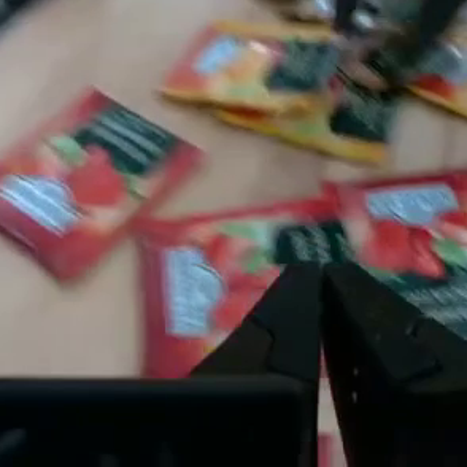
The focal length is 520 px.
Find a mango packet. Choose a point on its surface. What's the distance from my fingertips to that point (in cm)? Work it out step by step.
Where the fingertips would meet: at (322, 271), depth ≈ 10.9 cm
Mango packet: at (254, 67), depth ≈ 24.7 cm
Ahead = object depth - fingertip depth = 24.7 - 10.9 = 13.8 cm
Right of the fingertips ≈ -1.9 cm
Down from the fingertips ≈ -7.3 cm
Total distance = √(ahead² + right² + down²) = √(13.8² + (-1.9)² + (-7.3)²) = 15.7 cm
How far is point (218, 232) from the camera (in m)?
0.189
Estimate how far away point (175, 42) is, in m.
0.271
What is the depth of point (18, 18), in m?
0.278
